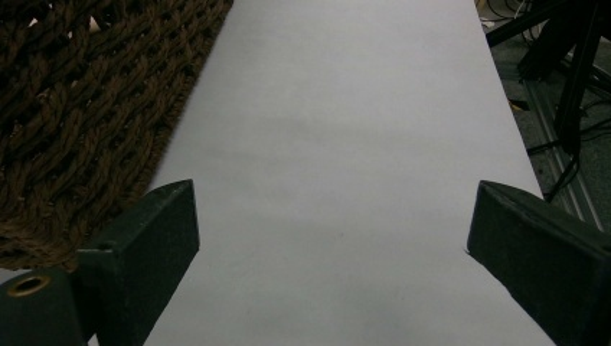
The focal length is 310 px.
Input: If you measured straight from the surface at x=418, y=91 to the surface at x=531, y=167 with a ruler, what would you get? Say it as you would aloud.
Output: Eight centimetres.
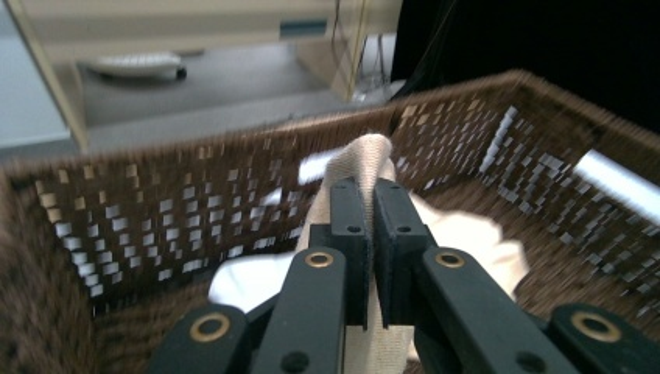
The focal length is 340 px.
Input: If you measured straight from the surface at x=492, y=178 to the surface at x=497, y=105 with a ruler, what would you get? Say it as you would aloud.
Output: Eight centimetres.
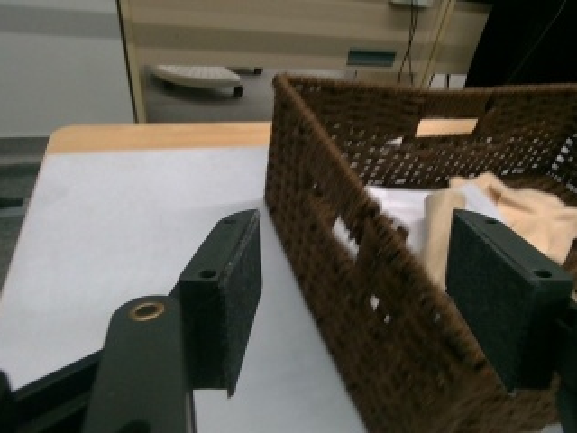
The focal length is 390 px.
Input: If you measured straight from the surface at x=112, y=82 to the surface at x=283, y=289 with a ruler, what would you get? Say it as you would aloud.
Output: One hundred thirty-four centimetres.
